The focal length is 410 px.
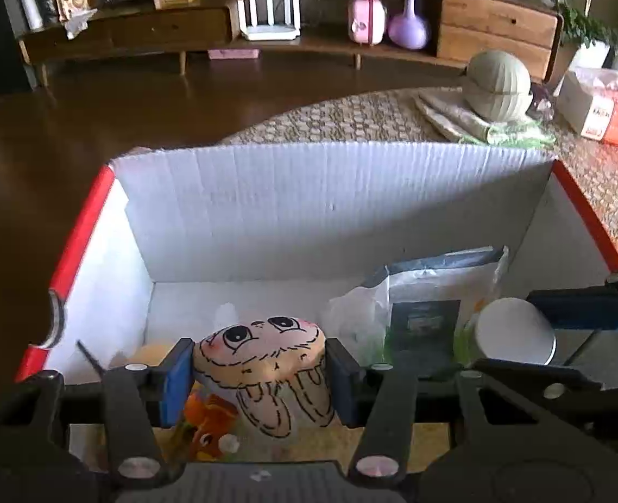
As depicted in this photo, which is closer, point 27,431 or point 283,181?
point 27,431

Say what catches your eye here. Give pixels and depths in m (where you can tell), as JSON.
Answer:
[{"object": "long wooden sideboard", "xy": [263, 24], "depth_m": 1.582}, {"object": "orange-white carton", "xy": [605, 111]}, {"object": "dark packet", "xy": [426, 312], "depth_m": 0.213}, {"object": "silver lid", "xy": [516, 331], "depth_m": 0.157}, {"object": "green ribbed pot", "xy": [499, 84], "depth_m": 0.400}]

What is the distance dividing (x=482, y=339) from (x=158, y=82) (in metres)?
1.880

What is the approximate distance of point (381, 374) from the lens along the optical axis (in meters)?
0.103

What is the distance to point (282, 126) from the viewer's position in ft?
1.431

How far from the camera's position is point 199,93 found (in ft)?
5.181

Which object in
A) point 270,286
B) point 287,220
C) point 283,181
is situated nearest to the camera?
point 283,181

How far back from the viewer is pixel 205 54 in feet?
5.786

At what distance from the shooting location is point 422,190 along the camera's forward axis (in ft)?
0.781

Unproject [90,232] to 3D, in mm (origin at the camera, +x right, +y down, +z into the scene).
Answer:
(-108, -10, 181)

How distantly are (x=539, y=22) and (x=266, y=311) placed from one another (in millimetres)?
1652

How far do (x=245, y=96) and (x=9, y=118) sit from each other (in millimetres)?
1259

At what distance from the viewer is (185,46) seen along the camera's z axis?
1.552 metres

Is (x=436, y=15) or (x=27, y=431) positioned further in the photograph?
(x=436, y=15)

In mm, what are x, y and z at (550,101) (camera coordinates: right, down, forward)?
(344, -204, 469)

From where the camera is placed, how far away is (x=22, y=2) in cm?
138.6

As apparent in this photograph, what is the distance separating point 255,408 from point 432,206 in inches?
6.85

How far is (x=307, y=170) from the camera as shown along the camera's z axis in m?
0.226
